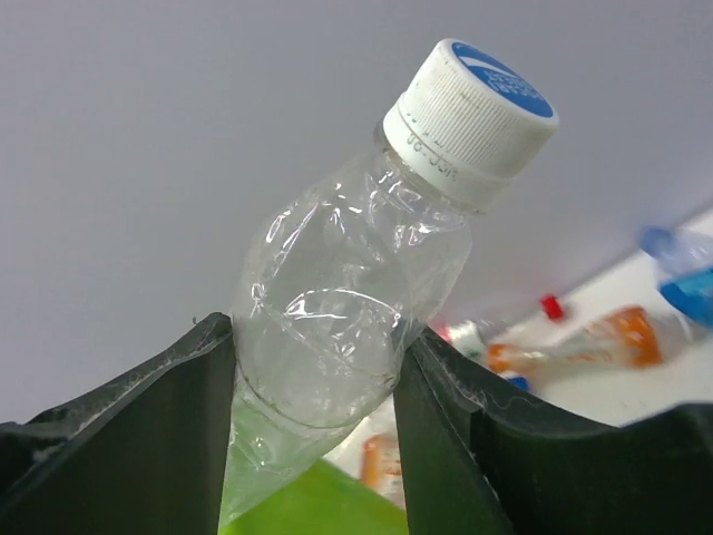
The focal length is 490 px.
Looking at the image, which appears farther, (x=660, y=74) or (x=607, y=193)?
(x=607, y=193)

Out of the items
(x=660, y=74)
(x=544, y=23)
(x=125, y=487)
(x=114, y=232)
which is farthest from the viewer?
(x=114, y=232)

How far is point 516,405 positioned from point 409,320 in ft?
0.11

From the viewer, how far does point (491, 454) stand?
0.206 ft

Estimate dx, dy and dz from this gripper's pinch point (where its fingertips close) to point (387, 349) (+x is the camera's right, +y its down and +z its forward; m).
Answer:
(0.020, 0.001, -0.038)

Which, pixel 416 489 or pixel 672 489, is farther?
pixel 416 489

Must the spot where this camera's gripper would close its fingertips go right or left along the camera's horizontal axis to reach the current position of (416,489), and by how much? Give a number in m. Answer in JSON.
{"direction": "right", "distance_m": 0.027}

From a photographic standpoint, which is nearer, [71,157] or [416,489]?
[416,489]

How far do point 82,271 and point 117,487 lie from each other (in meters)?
0.62

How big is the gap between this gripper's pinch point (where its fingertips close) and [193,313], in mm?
540

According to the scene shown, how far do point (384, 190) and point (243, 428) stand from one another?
0.07 m

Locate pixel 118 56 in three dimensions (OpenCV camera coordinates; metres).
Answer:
(-0.228, -0.202, 0.445)

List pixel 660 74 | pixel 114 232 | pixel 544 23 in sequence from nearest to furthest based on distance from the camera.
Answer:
pixel 544 23 → pixel 660 74 → pixel 114 232

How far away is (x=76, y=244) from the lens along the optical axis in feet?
1.86

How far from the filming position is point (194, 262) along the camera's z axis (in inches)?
23.39

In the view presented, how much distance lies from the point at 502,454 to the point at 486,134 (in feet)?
0.19

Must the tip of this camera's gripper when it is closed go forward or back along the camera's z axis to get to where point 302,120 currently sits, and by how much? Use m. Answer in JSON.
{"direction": "forward", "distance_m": 0.348}

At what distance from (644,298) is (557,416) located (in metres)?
0.58

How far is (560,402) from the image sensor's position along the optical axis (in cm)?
56.7

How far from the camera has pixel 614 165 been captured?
0.55m

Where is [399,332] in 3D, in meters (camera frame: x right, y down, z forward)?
(0.009, 0.015, 0.110)

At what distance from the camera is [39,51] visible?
0.44 meters

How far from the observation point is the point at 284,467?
0.14 m

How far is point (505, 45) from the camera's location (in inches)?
18.35

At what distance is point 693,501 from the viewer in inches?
1.36

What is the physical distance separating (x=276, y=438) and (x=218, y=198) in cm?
45.6

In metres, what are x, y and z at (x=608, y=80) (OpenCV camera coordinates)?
(0.249, -0.185, 0.492)
